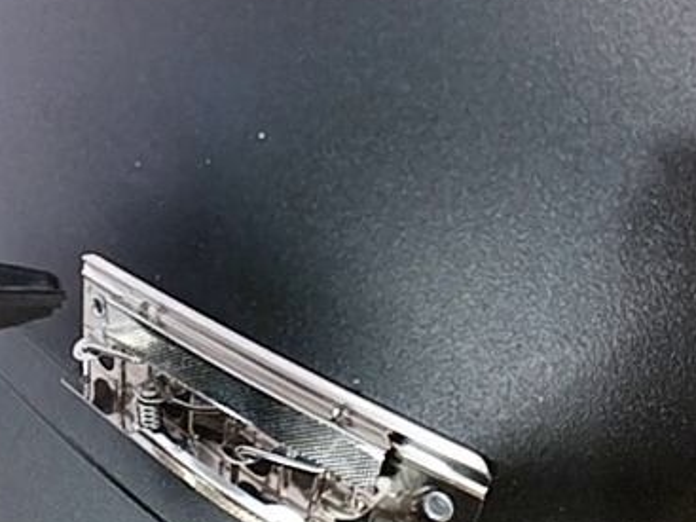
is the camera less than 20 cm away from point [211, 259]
yep
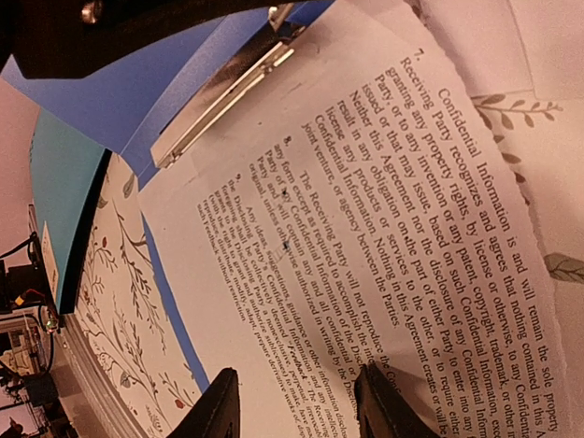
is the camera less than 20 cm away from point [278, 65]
yep
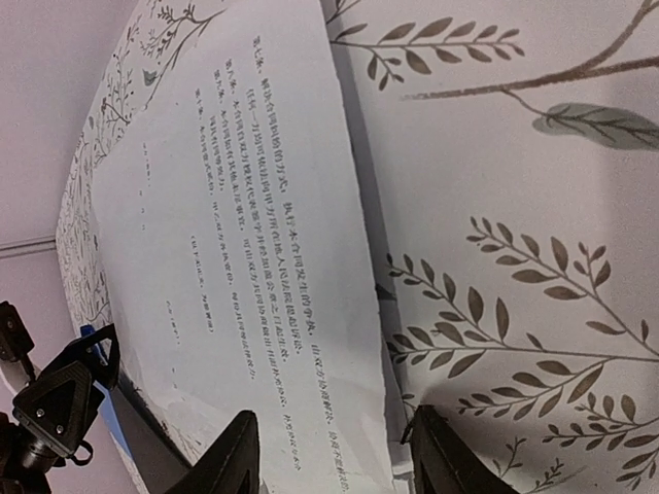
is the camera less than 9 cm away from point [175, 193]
nope
